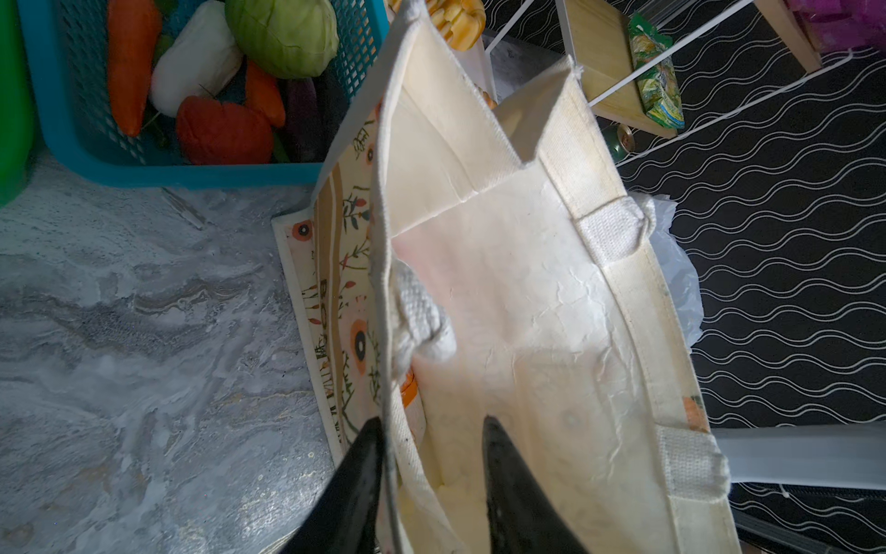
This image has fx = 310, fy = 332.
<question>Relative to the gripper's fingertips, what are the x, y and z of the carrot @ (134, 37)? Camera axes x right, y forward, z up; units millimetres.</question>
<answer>(-251, 164, 224)</answer>
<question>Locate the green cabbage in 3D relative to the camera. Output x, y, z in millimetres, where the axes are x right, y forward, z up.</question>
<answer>(-133, 274, 188)</answer>
